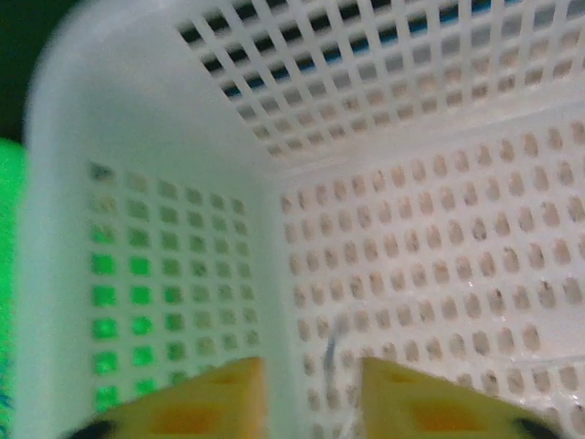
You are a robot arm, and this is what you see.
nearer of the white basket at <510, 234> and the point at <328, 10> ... The point at <328, 10>
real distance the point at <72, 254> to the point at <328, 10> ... 112 mm
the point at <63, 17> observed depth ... 181 mm
